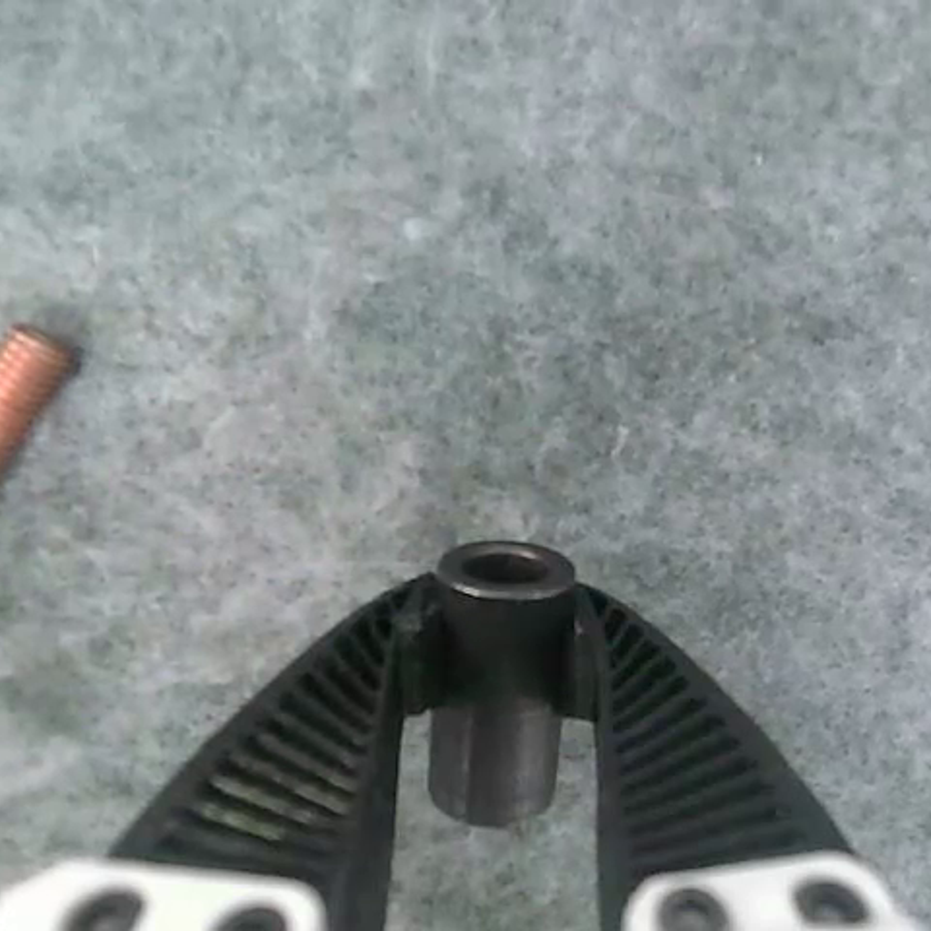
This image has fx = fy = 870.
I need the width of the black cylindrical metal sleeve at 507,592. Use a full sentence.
The black cylindrical metal sleeve at 507,592 is roughly 0.017 metres across.

